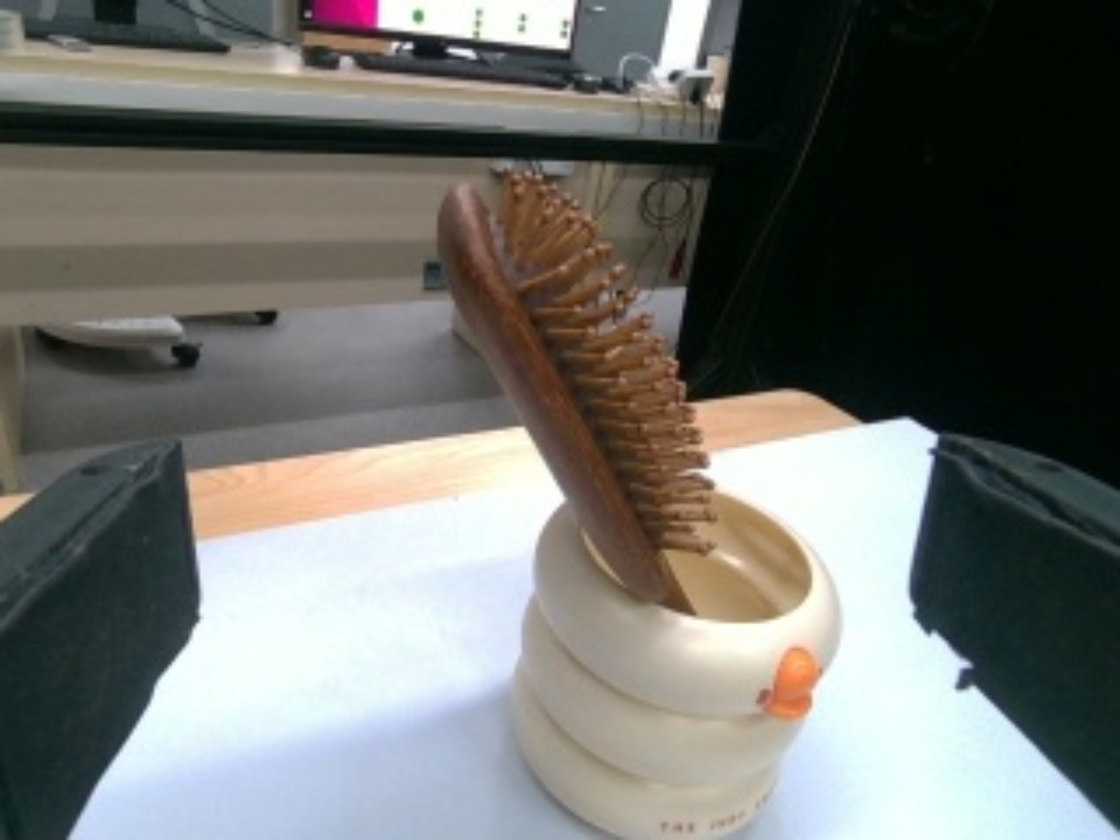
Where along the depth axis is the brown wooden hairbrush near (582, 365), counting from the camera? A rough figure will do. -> 18 cm
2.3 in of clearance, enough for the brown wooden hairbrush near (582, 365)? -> yes
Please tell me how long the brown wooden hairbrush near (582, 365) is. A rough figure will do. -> 11 cm
